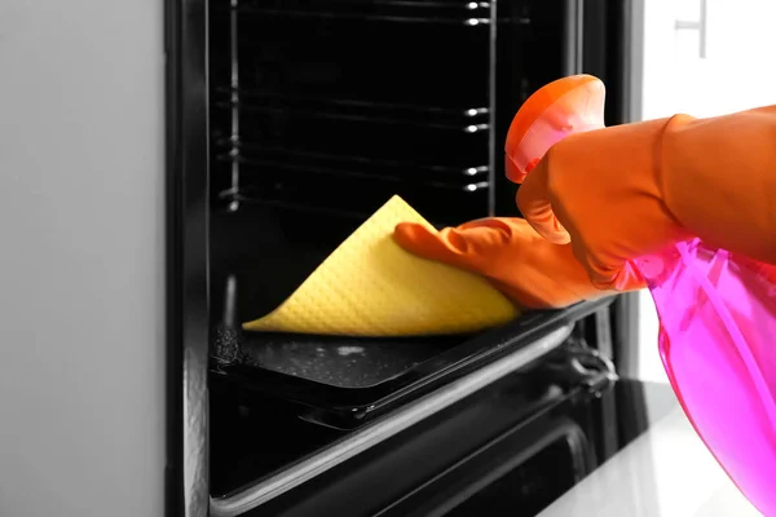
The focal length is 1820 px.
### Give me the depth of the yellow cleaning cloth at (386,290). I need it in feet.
5.0

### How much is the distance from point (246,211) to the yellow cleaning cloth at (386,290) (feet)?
1.1

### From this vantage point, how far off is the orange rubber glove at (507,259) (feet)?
5.1

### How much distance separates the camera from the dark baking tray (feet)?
4.8

